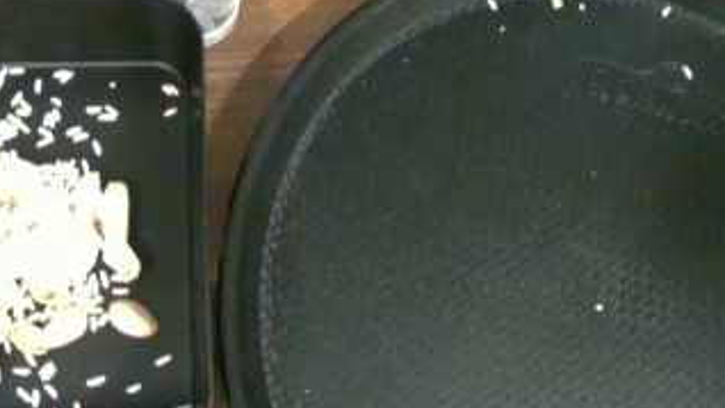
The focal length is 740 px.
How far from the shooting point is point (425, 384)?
30.2 centimetres

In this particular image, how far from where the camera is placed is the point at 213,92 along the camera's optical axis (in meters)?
0.34

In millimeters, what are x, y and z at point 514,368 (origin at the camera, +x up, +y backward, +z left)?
(-68, -309, -63)

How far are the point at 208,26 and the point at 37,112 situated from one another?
8.3 cm

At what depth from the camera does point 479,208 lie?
0.33 meters

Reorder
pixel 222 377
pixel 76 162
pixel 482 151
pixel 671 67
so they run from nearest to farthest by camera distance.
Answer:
pixel 222 377 < pixel 76 162 < pixel 482 151 < pixel 671 67

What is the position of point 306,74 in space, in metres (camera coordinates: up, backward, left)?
(0.057, -0.326, 0.024)

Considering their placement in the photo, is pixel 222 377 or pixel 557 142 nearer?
pixel 222 377

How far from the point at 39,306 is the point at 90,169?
60 millimetres

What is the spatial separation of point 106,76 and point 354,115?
11.2 cm

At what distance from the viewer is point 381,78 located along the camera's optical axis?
347 mm

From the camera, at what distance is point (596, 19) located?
0.38 meters

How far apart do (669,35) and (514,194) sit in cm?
13.2

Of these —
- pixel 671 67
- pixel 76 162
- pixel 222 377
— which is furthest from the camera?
pixel 671 67

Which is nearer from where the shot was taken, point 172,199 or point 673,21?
point 172,199

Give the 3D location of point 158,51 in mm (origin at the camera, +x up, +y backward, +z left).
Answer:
(68, -329, 90)

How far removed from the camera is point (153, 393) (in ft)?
0.94

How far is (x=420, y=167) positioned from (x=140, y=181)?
12.2 centimetres

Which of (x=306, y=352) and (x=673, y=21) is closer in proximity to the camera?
(x=306, y=352)

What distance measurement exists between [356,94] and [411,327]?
10.9cm

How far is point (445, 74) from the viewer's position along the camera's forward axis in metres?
0.35

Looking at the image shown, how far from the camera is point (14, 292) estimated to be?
288 millimetres

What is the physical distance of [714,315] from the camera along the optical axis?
32.9 cm
